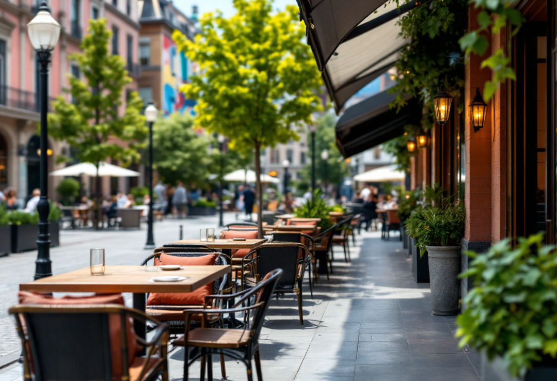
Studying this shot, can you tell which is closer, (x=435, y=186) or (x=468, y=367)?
(x=468, y=367)

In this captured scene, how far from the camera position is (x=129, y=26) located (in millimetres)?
44196

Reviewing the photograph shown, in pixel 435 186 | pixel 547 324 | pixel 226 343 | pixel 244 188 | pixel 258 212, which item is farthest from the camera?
pixel 244 188

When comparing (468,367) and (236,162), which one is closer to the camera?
(468,367)

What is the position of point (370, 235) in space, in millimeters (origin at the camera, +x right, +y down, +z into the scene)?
(3381, 1653, 22849)

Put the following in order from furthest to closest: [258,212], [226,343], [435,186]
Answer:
1. [258,212]
2. [435,186]
3. [226,343]

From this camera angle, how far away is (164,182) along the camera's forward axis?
1718 inches

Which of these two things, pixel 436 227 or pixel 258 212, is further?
pixel 258 212

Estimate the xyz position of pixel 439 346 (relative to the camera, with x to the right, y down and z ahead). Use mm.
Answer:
(1539, 1497, 5991)

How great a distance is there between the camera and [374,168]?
73399 millimetres

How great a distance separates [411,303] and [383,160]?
66.3 meters

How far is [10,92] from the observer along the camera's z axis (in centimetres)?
2929

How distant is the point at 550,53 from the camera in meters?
5.05

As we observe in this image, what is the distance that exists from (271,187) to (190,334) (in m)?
56.5

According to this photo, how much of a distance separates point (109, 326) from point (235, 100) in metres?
11.7

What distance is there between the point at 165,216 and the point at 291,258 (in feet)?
98.1

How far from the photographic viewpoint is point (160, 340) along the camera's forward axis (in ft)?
12.2

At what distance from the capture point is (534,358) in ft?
9.07

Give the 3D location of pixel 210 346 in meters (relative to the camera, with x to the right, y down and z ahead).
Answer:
(-0.45, 1.04, 4.13)

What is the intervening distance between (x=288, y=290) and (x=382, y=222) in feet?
49.8

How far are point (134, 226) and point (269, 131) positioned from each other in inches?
463

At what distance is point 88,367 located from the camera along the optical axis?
3233 mm

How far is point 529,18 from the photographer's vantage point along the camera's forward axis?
594cm
